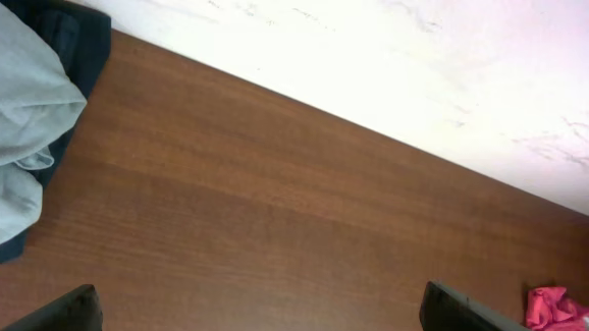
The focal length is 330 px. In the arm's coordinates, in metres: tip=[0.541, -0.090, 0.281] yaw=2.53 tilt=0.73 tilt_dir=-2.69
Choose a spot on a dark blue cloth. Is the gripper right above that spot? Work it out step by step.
Dark blue cloth: at (73, 26)
Going straight down, the gripper lands at: (154, 254)
Offset right in the image ≈ -0.093 m
Offset up in the image ≈ 0.214 m
Image right, in the arm's axes = (cos(yaw), sin(yaw)) = (cos(2.53), sin(2.53)) = (-0.819, 0.574)
Image up, in the arm's axes = (-sin(yaw), cos(yaw)) = (-0.574, -0.819)
Move = offset right × image right + offset up × image up = -0.093 × (-0.819, 0.574) + 0.214 × (-0.574, -0.819) = (-0.047, -0.229) m
Goal = tip + move = (0.541, -0.090) + (-0.047, -0.229) = (0.494, -0.319) m
Distance to move = √((-0.047)² + (-0.229)²) = 0.234 m
Lined up (within 0.02 m)? 0.234 ≥ 0.02, so no
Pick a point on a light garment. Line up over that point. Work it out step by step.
Light garment: at (10, 101)
Going straight down, the gripper lands at: (154, 254)
Offset right in the image ≈ -0.124 m
Offset up in the image ≈ 0.122 m
Image right, in the arm's axes = (cos(yaw), sin(yaw)) = (cos(2.53), sin(2.53)) = (-0.819, 0.574)
Image up, in the arm's axes = (-sin(yaw), cos(yaw)) = (-0.574, -0.819)
Move = offset right × image right + offset up × image up = -0.124 × (-0.819, 0.574) + 0.122 × (-0.574, -0.819) = (0.032, -0.171) m
Goal = tip + move = (0.541, -0.090) + (0.032, -0.171) = (0.573, -0.261) m
Distance to move = √(0.032² + (-0.171)²) = 0.174 m
Already lined up (within 0.02 m)? 0.174 ≥ 0.02, so no
